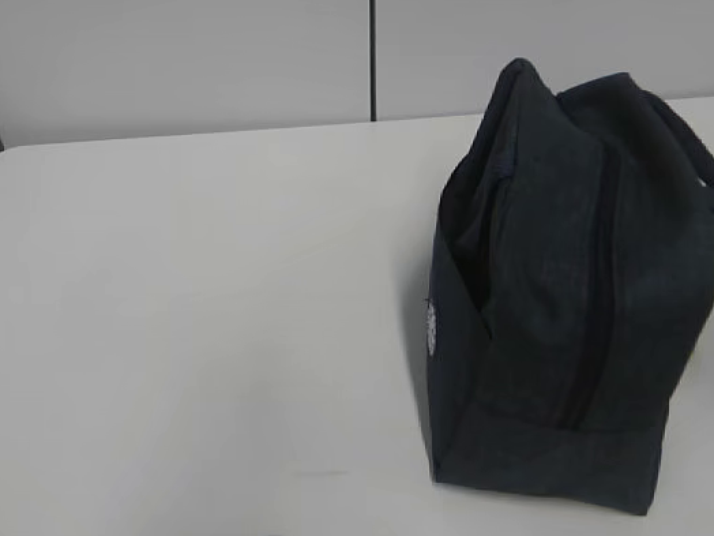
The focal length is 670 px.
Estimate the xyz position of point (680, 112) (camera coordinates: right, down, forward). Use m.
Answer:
(0.361, -0.173, 0.741)

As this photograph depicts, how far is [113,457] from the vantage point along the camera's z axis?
0.414 metres

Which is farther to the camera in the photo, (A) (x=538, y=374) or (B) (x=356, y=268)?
(B) (x=356, y=268)

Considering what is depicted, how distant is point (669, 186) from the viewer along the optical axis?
306mm

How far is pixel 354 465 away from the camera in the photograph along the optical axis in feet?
1.335

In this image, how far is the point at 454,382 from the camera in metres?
0.360

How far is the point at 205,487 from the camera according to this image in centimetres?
39.7

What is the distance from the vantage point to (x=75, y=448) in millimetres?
420

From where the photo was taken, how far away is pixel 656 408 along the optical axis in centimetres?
31.8

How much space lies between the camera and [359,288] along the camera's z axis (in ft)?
1.747

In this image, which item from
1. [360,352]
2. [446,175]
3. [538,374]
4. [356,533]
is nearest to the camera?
[538,374]

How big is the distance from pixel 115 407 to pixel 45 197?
11.32 inches

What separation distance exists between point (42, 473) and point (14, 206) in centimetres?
31.4

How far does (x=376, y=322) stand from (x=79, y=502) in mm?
224

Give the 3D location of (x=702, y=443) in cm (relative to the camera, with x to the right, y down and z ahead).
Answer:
(21.2, 10.8, 41.6)

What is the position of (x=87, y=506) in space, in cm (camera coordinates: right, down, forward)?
(-15.2, 13.4, 39.0)

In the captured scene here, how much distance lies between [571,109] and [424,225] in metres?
0.227

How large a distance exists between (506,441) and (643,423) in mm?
65

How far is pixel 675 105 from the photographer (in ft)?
2.461

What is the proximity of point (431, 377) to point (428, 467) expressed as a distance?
0.173ft

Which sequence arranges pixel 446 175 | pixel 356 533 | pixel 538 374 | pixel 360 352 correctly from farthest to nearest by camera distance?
pixel 446 175
pixel 360 352
pixel 356 533
pixel 538 374

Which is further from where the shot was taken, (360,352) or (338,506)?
(360,352)

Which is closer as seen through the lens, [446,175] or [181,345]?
[181,345]
